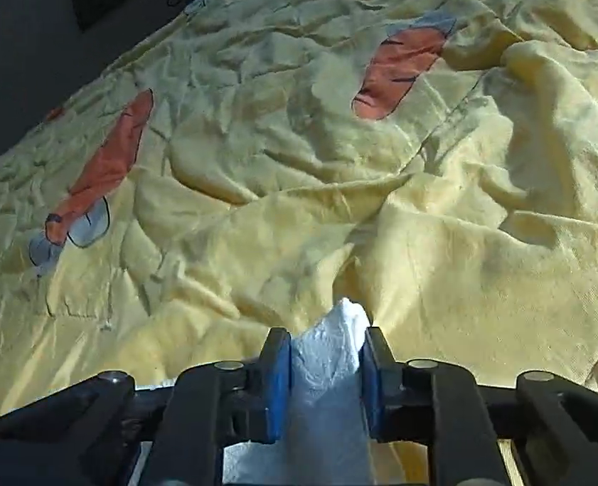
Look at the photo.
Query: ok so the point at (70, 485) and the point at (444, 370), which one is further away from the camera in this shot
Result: point at (444, 370)
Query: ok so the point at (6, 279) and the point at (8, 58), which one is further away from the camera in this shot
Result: point at (8, 58)
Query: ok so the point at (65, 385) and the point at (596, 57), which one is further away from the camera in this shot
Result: point at (65, 385)
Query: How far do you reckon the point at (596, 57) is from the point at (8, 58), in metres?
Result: 1.550
